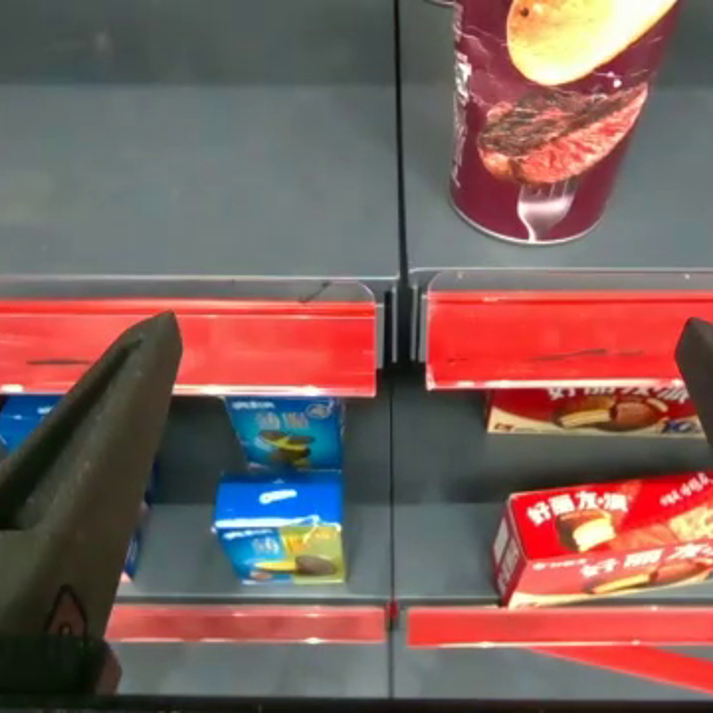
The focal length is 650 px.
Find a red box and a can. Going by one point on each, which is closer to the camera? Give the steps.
Red box: pixel (595, 541), depth ≈ 47.4 cm
Can: pixel (559, 58), depth ≈ 19.4 cm
Depths: 19.4 < 47.4
Closer to the camera: can
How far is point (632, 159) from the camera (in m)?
0.284
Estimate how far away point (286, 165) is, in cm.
28.6
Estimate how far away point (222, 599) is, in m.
0.554
